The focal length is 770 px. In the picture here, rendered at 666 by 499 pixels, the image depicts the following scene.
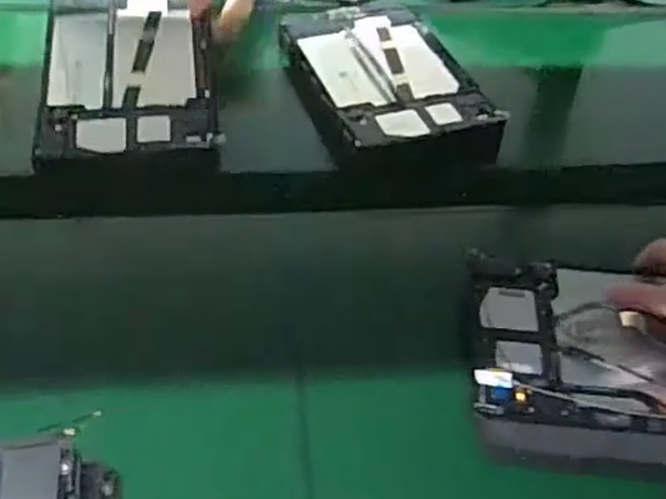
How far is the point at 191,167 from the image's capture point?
2.283ft

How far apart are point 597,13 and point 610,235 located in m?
0.39

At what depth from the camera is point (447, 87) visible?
2.573 ft

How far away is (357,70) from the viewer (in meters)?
0.79

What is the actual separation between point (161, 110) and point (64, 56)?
0.60 meters

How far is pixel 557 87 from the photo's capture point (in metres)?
1.04

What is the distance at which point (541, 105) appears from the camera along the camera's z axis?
3.471ft

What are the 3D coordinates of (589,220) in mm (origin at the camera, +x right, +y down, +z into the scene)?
(279, -31, 831)

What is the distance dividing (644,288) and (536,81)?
55.3 cm

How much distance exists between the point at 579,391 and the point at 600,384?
0.059ft

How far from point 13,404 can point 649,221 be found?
63.6cm

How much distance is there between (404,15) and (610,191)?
30.1cm

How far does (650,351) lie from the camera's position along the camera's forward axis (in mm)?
543

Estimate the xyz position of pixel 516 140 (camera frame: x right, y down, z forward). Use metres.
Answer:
(0.258, -0.151, 1.079)

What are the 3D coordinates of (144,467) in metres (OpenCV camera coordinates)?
(-0.127, 0.149, 0.518)

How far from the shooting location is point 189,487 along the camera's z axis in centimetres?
52.6

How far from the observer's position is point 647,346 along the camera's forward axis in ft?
1.79

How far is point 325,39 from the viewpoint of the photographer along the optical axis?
0.82m
